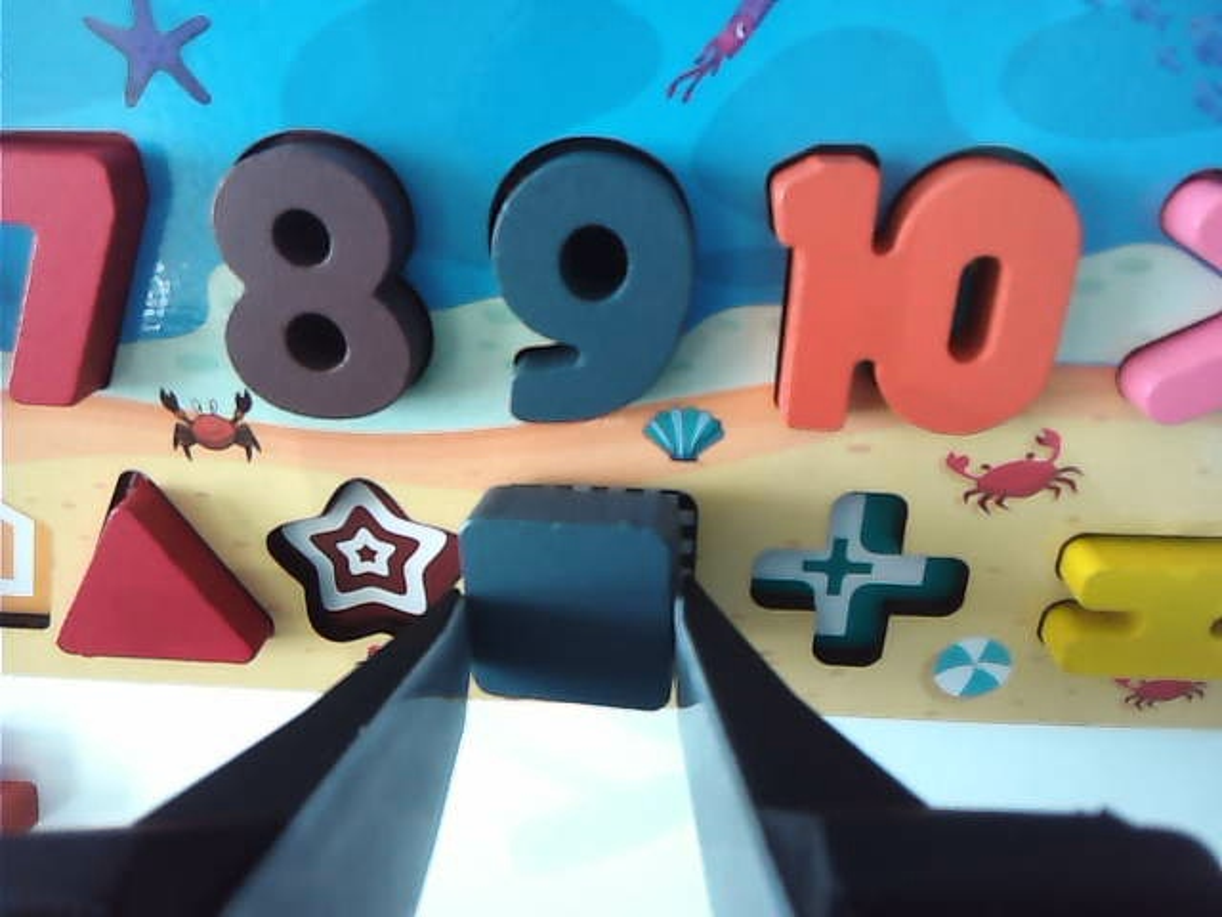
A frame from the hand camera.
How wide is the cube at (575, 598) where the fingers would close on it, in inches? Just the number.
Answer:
1.2
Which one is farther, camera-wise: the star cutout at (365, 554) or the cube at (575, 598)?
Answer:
star cutout
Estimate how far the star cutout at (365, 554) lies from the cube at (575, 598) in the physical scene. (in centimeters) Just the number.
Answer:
5.2
